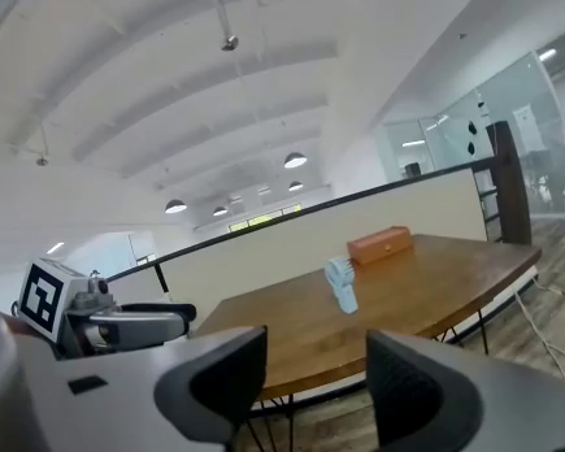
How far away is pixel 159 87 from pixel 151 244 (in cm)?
395.2

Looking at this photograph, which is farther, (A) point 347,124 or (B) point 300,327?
(A) point 347,124

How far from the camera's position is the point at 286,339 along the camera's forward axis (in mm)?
398

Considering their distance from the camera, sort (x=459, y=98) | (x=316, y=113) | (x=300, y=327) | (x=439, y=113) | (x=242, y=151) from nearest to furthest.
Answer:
(x=300, y=327)
(x=459, y=98)
(x=439, y=113)
(x=316, y=113)
(x=242, y=151)

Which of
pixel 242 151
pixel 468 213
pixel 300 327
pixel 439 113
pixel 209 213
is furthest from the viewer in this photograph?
pixel 209 213

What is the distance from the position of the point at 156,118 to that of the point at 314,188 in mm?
4545

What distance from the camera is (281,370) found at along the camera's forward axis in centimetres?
29.9

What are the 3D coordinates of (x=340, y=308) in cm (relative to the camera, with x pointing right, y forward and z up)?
(14.1, 44.7, -20.6)

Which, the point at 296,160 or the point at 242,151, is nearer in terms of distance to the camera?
the point at 296,160

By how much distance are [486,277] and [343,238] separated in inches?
23.62

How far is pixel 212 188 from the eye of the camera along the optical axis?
5977 mm

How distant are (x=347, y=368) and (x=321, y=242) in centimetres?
62.6

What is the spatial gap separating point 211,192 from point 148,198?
1801 millimetres

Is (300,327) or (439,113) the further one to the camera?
(439,113)

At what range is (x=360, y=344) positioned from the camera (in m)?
0.289

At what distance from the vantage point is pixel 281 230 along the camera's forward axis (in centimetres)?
87.1

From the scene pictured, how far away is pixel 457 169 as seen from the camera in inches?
32.15

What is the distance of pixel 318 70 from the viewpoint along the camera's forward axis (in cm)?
319.7

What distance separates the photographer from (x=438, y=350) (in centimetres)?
5.9

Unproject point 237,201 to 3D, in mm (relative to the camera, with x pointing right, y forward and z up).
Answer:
(-1420, 6115, 745)

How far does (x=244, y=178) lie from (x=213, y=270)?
5.353 metres

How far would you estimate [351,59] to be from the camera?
2.528m

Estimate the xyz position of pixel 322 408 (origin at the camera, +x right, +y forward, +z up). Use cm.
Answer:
(19.9, 88.9, -109.0)
